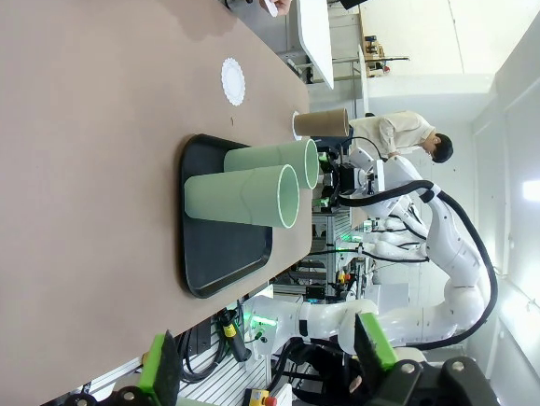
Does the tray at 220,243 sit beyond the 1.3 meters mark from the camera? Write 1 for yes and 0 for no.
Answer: 0
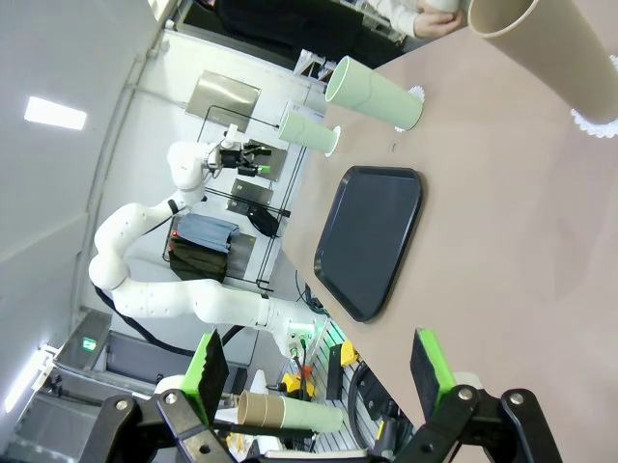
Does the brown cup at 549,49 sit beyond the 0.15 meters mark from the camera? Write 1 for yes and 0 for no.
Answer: 1
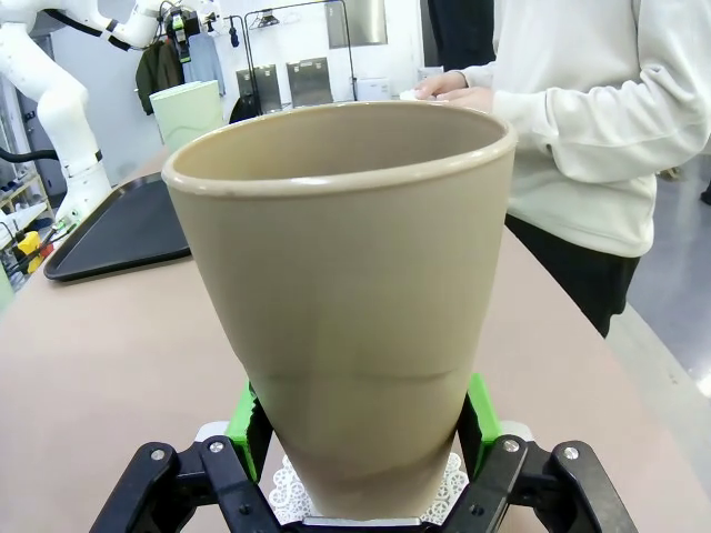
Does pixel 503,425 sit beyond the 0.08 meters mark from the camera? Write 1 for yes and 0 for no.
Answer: 1
